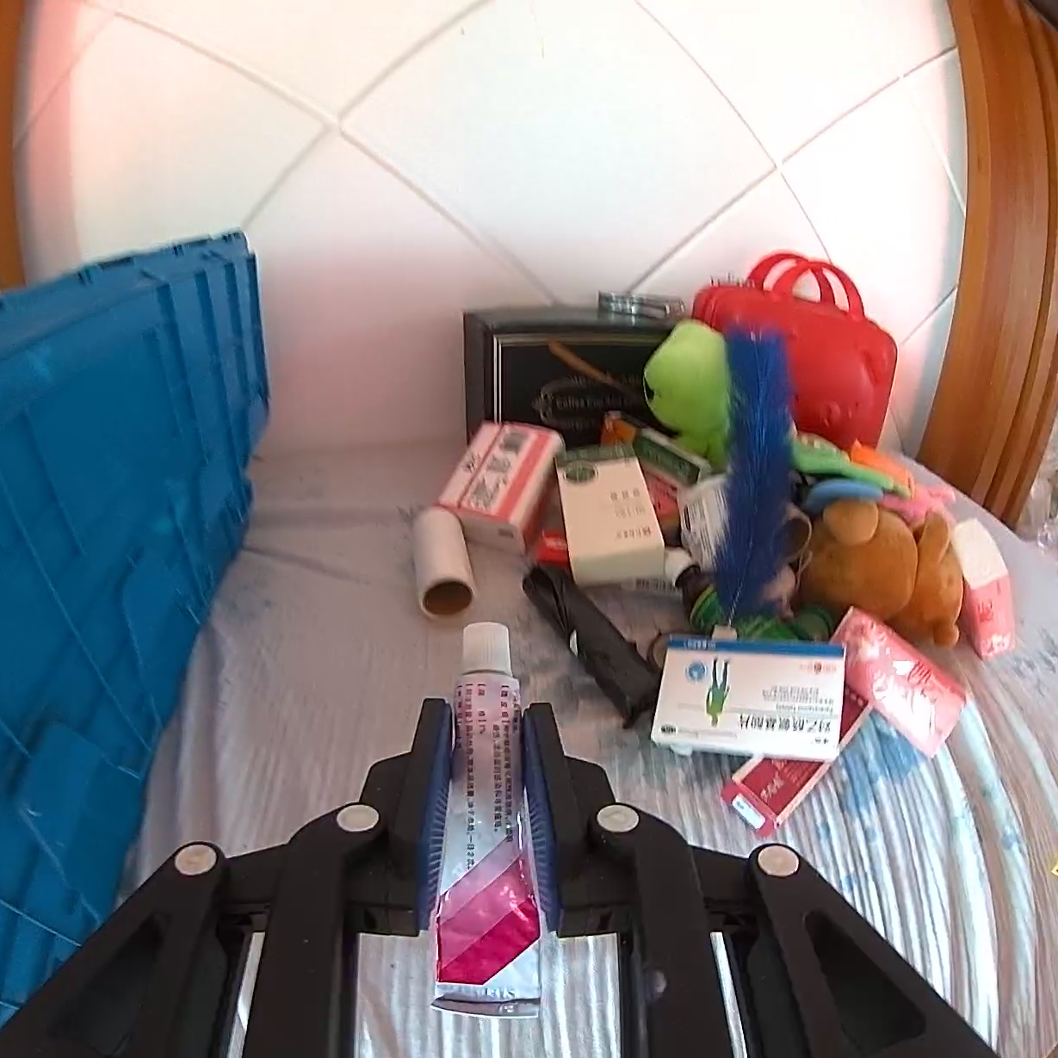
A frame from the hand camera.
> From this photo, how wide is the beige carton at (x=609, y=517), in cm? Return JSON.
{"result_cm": 7.5}
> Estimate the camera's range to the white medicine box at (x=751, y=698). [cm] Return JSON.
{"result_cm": 28.7}
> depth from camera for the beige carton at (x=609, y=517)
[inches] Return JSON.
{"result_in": 16.4}
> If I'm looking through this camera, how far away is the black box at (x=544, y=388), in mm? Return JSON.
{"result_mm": 539}
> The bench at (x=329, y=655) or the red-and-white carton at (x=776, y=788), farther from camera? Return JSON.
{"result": "bench"}
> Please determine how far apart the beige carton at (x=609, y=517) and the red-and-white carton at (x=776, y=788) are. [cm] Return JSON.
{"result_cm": 24.5}
